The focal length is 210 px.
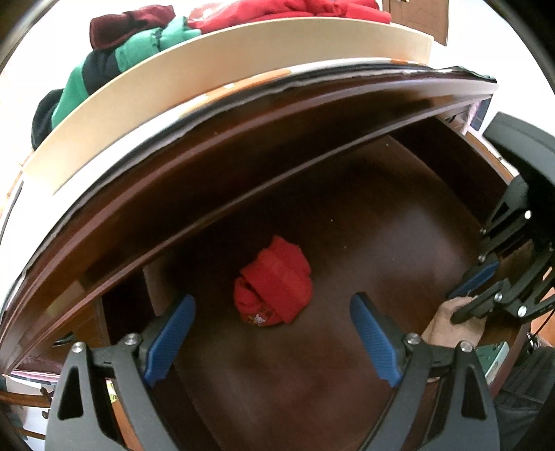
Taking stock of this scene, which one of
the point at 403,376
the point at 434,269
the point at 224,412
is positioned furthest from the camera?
the point at 434,269

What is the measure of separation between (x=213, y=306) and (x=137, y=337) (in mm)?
124

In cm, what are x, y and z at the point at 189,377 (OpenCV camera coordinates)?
(-7.6, 12.9, 15.4)

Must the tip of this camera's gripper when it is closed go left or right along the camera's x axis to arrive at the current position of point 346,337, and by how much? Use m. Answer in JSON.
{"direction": "right", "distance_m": 0.064}

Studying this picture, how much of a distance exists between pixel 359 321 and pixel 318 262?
10.4 centimetres

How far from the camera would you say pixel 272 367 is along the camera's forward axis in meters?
0.15

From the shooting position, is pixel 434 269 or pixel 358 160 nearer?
pixel 434 269

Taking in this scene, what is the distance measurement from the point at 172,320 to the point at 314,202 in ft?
0.60

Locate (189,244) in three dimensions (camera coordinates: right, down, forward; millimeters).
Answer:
(-88, 8, 216)

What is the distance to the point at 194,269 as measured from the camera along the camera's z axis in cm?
20.3

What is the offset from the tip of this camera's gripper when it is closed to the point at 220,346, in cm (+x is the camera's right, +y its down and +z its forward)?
(-4.5, 6.2, 3.6)

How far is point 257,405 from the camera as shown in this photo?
0.454 feet

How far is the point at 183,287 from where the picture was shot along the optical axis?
7.72 inches

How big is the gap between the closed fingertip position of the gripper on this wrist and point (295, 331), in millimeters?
61

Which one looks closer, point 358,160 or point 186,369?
point 186,369

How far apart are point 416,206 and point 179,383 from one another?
0.31 m

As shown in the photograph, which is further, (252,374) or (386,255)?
(386,255)

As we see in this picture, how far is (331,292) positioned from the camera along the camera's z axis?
0.18 m

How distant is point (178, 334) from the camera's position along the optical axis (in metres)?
0.08

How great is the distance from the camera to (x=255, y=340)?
16.6cm

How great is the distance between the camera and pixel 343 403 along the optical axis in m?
0.13

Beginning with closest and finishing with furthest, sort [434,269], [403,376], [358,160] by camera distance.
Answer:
1. [403,376]
2. [434,269]
3. [358,160]

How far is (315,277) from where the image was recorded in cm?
18.7

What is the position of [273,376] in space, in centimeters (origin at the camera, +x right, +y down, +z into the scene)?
(0.1, 11.6, 15.0)

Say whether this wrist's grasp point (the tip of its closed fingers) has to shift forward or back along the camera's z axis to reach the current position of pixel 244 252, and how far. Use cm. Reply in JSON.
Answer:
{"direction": "forward", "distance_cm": 7.5}

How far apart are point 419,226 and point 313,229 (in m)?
0.12

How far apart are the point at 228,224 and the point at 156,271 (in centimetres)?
9.6
